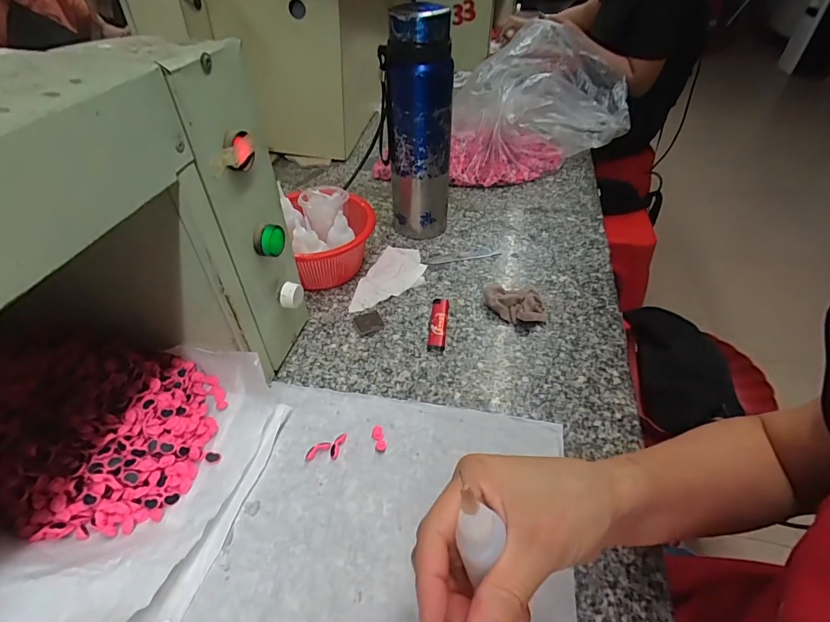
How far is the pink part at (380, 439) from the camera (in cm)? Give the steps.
Edges: (375, 425), (382, 452)
True size ≈ 2.6 cm
Size in the image = √((382 − 375)² + (452 − 425)²) = 28 px
Focal length ≈ 430 px
Distance from the camera = focal length × true size / size in the image = 430 × 2.6 / 28 = 39.9 cm
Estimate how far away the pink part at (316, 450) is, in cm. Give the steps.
Edges: (305, 458), (331, 443)
True size ≈ 2.7 cm
Size in the image = √((331 − 305)² + (458 − 443)²) = 30 px
Distance from the camera = focal length × true size / size in the image = 430 × 2.7 / 30 = 38.7 cm
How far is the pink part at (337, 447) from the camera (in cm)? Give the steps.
Edges: (344, 433), (332, 459)
True size ≈ 2.6 cm
Size in the image = √((344 − 332)² + (459 − 433)²) = 29 px
Distance from the camera = focal length × true size / size in the image = 430 × 2.6 / 29 = 38.6 cm
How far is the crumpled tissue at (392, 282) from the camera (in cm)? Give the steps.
Edges: (348, 307), (427, 265)
True size ≈ 11.5 cm
Size in the image = √((427 − 348)² + (307 − 265)²) = 89 px
Distance from the camera = focal length × true size / size in the image = 430 × 11.5 / 89 = 55.6 cm
